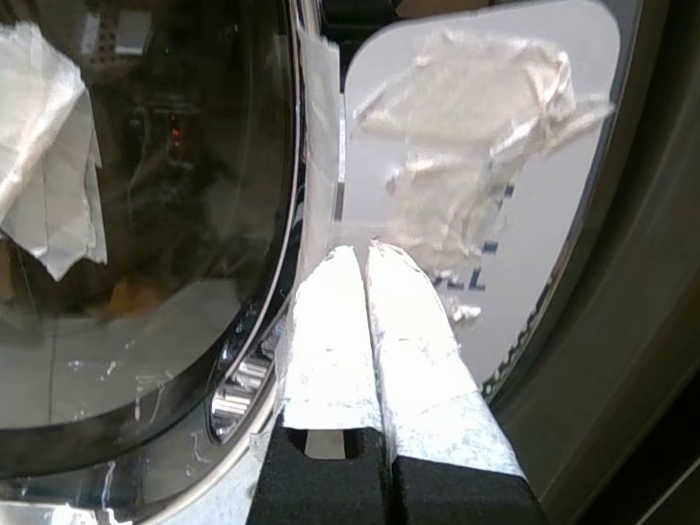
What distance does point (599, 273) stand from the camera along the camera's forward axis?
19.4cm

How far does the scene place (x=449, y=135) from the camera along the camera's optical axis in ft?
0.51

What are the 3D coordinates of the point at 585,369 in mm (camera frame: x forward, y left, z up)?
(229, -86, -39)

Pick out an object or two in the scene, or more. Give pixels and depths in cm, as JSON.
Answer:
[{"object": "white pull label", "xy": [536, 135], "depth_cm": 15.8}]

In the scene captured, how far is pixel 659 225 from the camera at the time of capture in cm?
18.6

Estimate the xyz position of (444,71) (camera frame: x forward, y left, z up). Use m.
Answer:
(0.145, -0.022, 0.044)

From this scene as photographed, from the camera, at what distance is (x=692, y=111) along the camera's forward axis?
16.0 cm

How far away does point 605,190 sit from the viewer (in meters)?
0.17

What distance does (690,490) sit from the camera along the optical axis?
25.6 centimetres

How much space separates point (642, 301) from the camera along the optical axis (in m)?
0.21

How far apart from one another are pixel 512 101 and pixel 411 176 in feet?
0.10

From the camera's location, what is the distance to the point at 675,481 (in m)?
0.26
